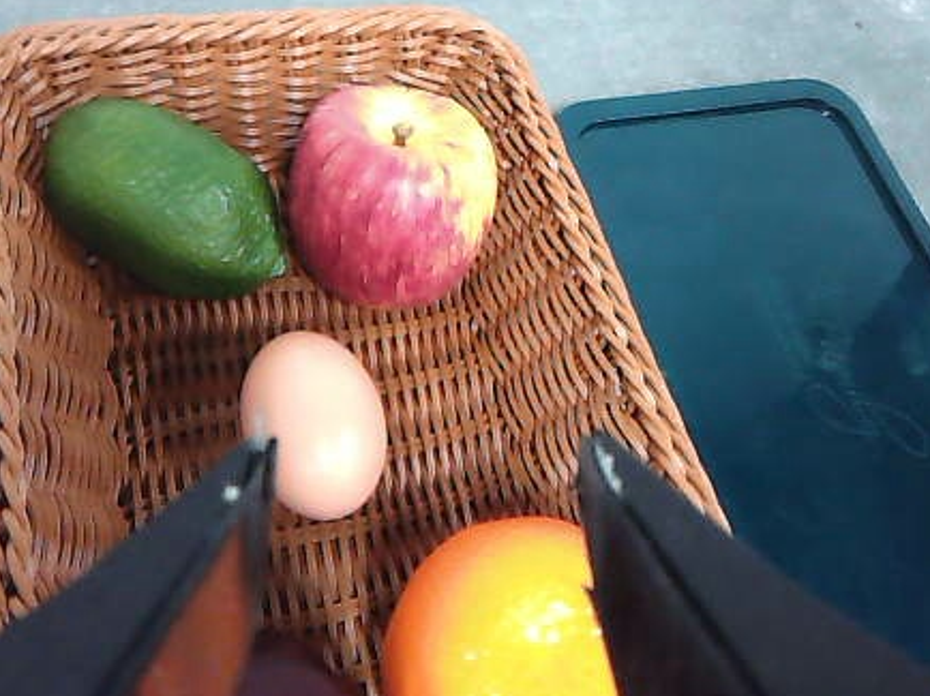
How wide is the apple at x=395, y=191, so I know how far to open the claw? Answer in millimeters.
68 mm

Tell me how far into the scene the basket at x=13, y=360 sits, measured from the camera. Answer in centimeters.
26.5 cm

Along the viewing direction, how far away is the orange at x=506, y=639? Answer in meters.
0.247 m

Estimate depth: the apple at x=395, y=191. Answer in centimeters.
30.1 cm

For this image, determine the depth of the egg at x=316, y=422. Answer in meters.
0.287 m

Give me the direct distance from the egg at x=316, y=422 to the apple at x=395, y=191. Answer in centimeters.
7.4 cm

